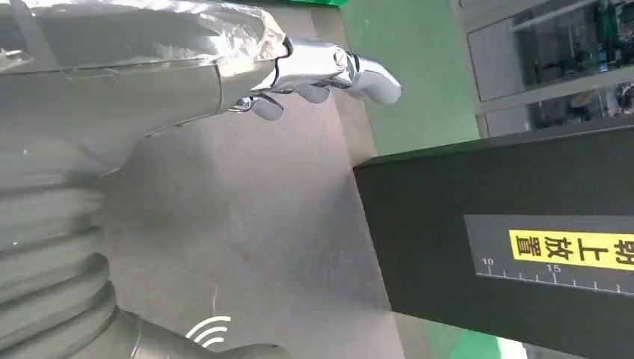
the point at (313, 239) depth (from camera): 0.242 meters
farther from camera (the point at (468, 169) vs the point at (614, 170)): The point at (468, 169)
the point at (328, 233) depth (from camera): 0.254 meters
